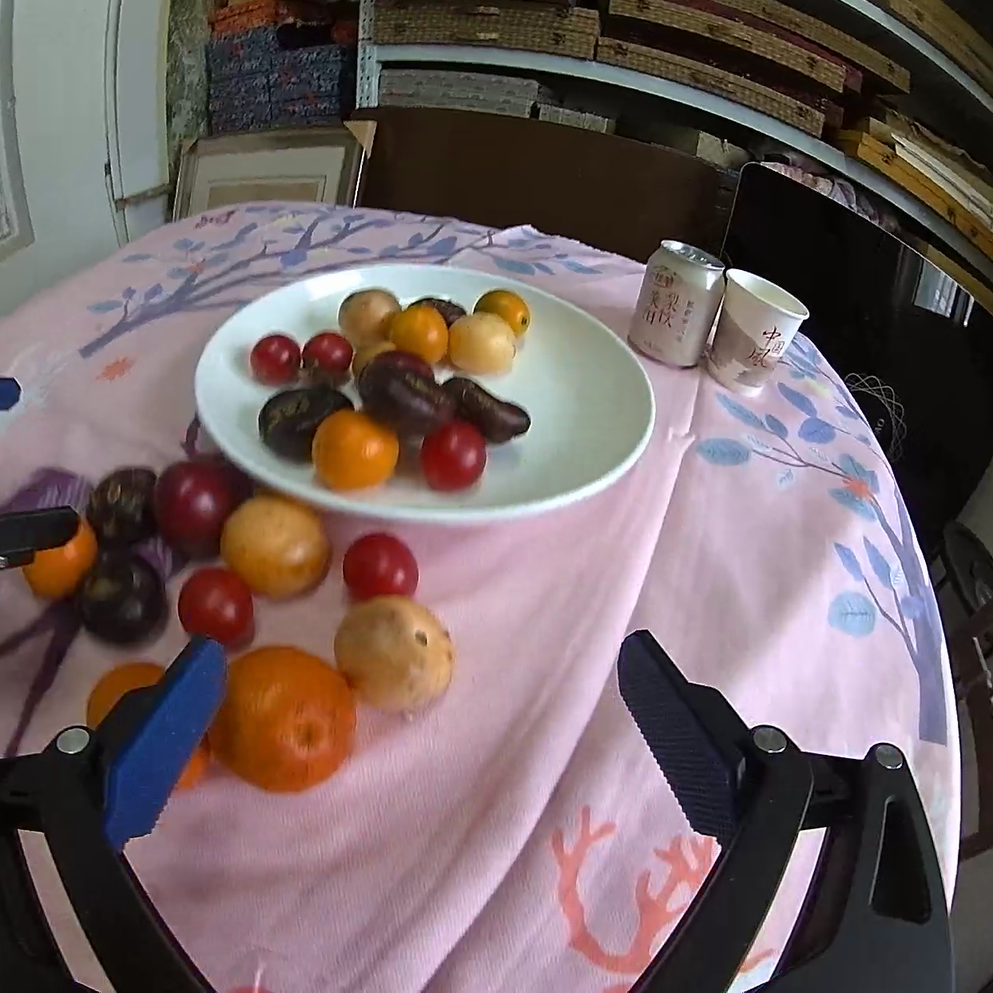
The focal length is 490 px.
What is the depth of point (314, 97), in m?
1.020
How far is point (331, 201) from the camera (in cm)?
106.7
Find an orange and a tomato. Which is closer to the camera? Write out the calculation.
Orange: at (281, 731), depth ≈ 12.5 cm
Tomato: at (379, 566), depth ≈ 18.0 cm
Comparison: 12.5 < 18.0
Answer: orange
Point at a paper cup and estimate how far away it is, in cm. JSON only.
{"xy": [760, 316], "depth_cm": 27.2}
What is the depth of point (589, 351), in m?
0.301
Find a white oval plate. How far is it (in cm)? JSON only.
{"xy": [582, 388], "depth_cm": 28.7}
